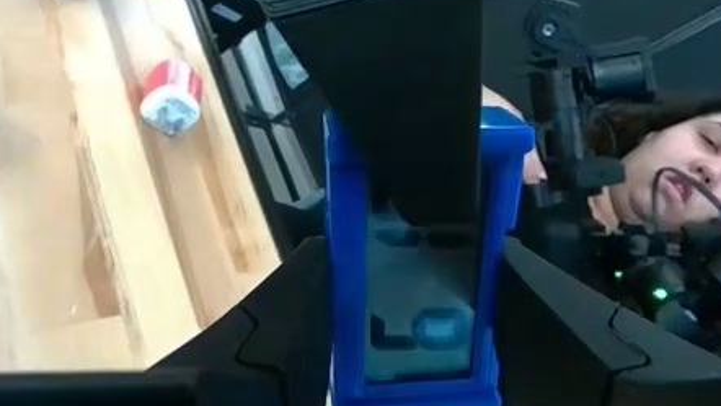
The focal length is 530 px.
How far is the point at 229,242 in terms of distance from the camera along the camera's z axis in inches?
13.32

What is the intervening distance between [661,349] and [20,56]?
30.1cm

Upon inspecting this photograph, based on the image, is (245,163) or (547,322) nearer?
(547,322)

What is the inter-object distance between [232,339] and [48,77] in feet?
0.874

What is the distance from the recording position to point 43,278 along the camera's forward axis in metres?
0.222

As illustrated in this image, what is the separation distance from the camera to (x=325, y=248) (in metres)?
0.096

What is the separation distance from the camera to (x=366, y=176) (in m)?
0.086

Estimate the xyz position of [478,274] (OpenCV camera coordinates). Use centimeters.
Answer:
(2.1, 1.3, 9.6)

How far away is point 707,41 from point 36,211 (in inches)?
78.26

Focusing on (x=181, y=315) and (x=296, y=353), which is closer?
(x=296, y=353)

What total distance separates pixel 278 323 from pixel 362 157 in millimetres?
29

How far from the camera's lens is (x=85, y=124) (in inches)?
10.95

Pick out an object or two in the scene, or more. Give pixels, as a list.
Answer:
- person (695, 185)

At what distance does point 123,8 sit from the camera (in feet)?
1.150

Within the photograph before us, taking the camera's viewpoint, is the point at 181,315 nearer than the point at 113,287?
No

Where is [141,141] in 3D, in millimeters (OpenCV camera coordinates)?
(-130, -37, 309)

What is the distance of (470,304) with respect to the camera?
3.88 inches

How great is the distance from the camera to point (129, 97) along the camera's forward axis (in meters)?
0.318
